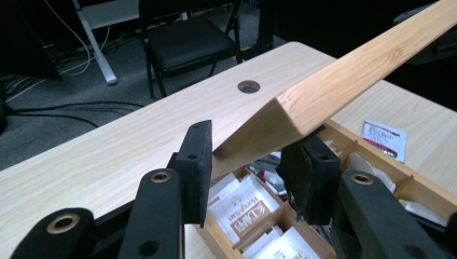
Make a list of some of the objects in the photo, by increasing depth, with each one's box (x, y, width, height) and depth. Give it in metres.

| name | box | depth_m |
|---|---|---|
| wooden compartment box | [195, 121, 262, 137] | 0.269 |
| black folding chair | [139, 0, 102, 98] | 1.132 |

